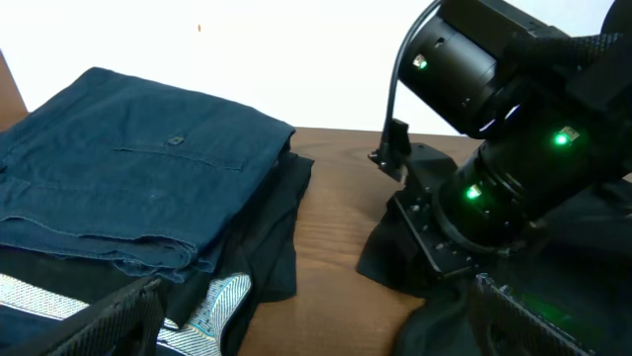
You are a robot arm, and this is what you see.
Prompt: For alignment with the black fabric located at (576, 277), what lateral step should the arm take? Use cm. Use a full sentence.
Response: The lateral shift required before the jaws line up with the black fabric located at (576, 277) is 26.1cm right.

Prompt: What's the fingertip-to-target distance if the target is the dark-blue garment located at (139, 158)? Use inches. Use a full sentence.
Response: Distance from the claw tips to the dark-blue garment located at (139, 158) is estimated at 9.4in.

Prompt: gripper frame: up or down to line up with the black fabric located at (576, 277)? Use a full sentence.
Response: To aim directly at the black fabric located at (576, 277), the end effector must shift, in its own frame, down.

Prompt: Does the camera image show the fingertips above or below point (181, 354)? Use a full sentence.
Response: The fingertips appear above point (181, 354) in the camera image.

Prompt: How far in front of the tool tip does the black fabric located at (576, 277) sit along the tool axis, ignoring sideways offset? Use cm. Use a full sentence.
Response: The approach-axis offset between the TCP and the black fabric located at (576, 277) is 17.4cm.

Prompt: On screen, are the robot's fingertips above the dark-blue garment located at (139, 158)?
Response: No.

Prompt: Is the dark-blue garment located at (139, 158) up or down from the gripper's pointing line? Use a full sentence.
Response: To aim directly at the dark-blue garment located at (139, 158), the end effector must shift, in its own frame, down.

